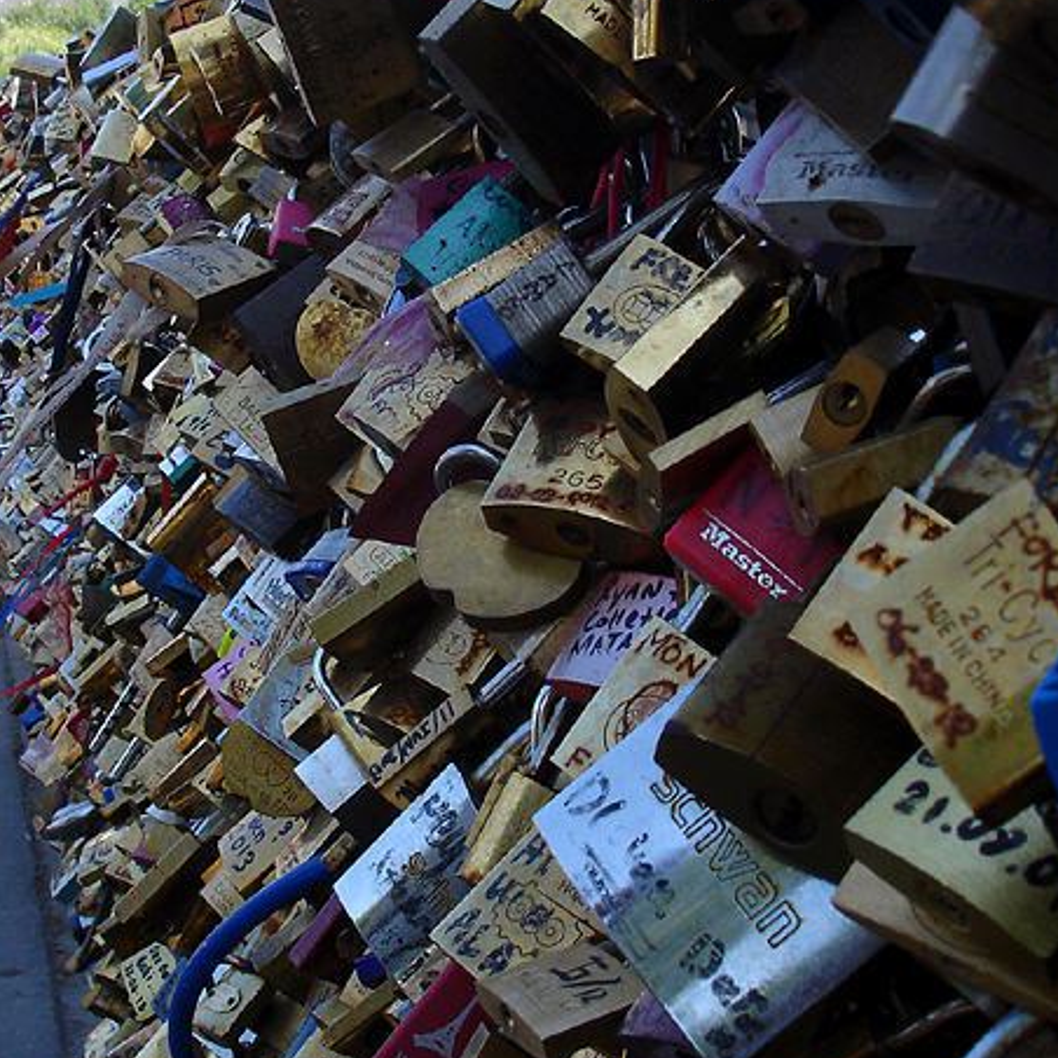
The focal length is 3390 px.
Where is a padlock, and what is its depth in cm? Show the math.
Position in the image: (981, 637)
Edge pixels: (949, 773), (1019, 483)
Apparent size = √((1019 - 949)² + (773 - 483)²) = 298 px
Physical size ≈ 4.6 cm
Distance from the camera = focal length × physical size / apparent size = 3390 × 4.6 / 298 = 52.3 cm
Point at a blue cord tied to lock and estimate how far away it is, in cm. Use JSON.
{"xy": [204, 972], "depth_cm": 82.0}
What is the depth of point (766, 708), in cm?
57.6
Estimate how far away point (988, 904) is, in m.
0.516
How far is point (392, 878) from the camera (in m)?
0.759
